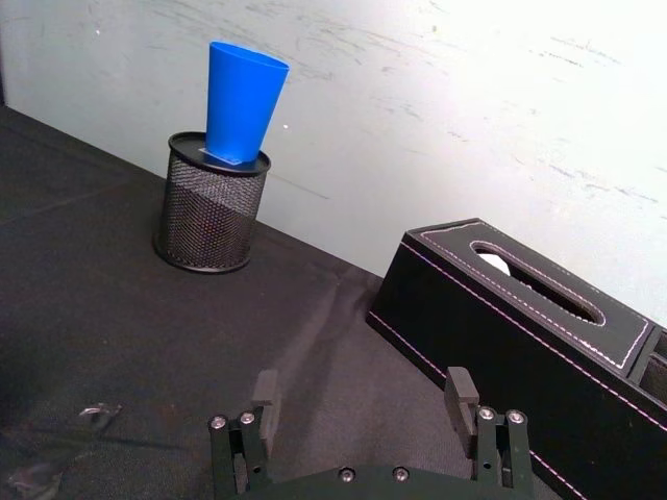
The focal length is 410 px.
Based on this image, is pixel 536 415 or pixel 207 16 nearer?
pixel 536 415

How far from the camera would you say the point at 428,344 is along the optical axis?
0.325 meters

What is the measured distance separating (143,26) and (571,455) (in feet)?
2.781

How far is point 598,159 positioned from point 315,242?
456mm

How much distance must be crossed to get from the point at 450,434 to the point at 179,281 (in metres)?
0.238

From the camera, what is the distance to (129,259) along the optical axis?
34.1 centimetres

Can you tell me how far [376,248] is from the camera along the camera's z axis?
0.718 meters

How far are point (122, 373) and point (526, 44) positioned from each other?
1.927 feet

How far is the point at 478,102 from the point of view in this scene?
1.892 ft

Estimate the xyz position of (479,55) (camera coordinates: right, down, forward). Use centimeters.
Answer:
(20.1, -26.6, 55.5)

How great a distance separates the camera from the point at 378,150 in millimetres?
651

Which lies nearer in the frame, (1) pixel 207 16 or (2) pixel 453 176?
(2) pixel 453 176

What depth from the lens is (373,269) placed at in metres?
0.736

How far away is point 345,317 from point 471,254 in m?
0.119

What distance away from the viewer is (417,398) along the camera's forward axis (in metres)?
0.305

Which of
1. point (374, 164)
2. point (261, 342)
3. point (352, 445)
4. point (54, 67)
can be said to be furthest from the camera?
point (54, 67)

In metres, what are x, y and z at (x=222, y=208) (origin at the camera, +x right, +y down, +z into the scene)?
(-0.088, -0.033, 0.328)

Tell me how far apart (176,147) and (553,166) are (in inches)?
19.83

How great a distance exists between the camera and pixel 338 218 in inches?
28.40

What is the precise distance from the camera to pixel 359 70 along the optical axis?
61.7cm

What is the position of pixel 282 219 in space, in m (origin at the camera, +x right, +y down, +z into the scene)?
(-0.092, -0.058, 0.762)

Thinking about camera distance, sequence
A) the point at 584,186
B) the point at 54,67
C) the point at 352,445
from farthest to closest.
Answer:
the point at 54,67
the point at 584,186
the point at 352,445

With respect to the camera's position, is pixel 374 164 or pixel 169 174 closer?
pixel 169 174
